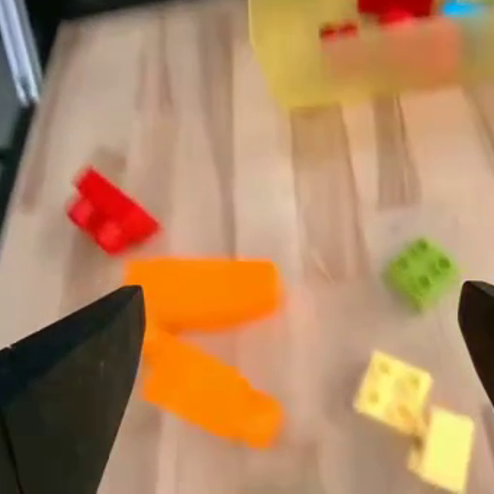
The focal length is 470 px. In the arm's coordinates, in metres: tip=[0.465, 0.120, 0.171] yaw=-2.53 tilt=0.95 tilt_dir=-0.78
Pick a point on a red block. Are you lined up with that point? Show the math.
Red block: pixel (109, 209)
Spot straight below the gripper: (366, 436)
Gap right in the image: about -0.156 m
Gap up in the image: about 0.143 m
Image right, in the arm's axes = (cos(yaw), sin(yaw)) = (cos(-2.53), sin(-2.53)) = (-0.819, -0.574)
Image up, in the arm's axes = (-sin(yaw), cos(yaw)) = (0.574, -0.819)
Move = gap right * image right + gap up * image up = -0.156 * (-0.819, -0.574) + 0.143 * (0.574, -0.819) = (0.210, -0.028) m
New position = tip + move = (0.465, 0.120) + (0.210, -0.028) = (0.675, 0.092) m
Length of the move = sqrt(0.210^2 + (-0.028)^2) = 0.212 m
Lined up (within 0.02 m)? 0.212 >= 0.02, so no
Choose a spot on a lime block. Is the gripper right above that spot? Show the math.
Lime block: pixel (420, 273)
Spot straight below the gripper: (366, 436)
Gap right in the image: about 0.040 m
Gap up in the image: about 0.082 m
Image right, in the arm's axes = (cos(yaw), sin(yaw)) = (cos(-2.53), sin(-2.53)) = (-0.819, -0.574)
Image up, in the arm's axes = (-sin(yaw), cos(yaw)) = (0.574, -0.819)
Move = gap right * image right + gap up * image up = 0.040 * (-0.819, -0.574) + 0.082 * (0.574, -0.819) = (0.014, -0.090) m
New position = tip + move = (0.465, 0.120) + (0.014, -0.090) = (0.479, 0.030) m
Length of the move = sqrt(0.014^2 + (-0.090)^2) = 0.091 m
Lined up (within 0.02 m)? 0.091 >= 0.02, so no
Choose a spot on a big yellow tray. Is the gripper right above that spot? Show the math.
Big yellow tray: pixel (432, 44)
Spot straight below the gripper: (366, 436)
Gap right in the image: about 0.073 m
Gap up in the image: about 0.240 m
Image right, in the arm's axes = (cos(yaw), sin(yaw)) = (cos(-2.53), sin(-2.53)) = (-0.819, -0.574)
Image up, in the arm's axes = (-sin(yaw), cos(yaw)) = (0.574, -0.819)
Move = gap right * image right + gap up * image up = 0.073 * (-0.819, -0.574) + 0.240 * (0.574, -0.819) = (0.078, -0.238) m
New position = tip + move = (0.465, 0.120) + (0.078, -0.238) = (0.543, -0.118) m
Length of the move = sqrt(0.078^2 + (-0.238)^2) = 0.250 m
Lined up (within 0.02 m)? 0.250 >= 0.02, so no
